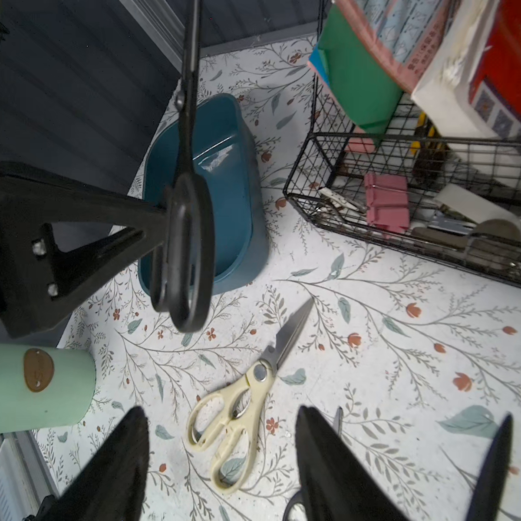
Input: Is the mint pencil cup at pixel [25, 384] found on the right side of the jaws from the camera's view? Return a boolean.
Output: false
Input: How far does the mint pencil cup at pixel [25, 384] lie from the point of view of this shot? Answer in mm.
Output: About 370 millimeters.
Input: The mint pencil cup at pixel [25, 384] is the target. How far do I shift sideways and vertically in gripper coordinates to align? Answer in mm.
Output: 255 millimeters left and 214 millimeters down.
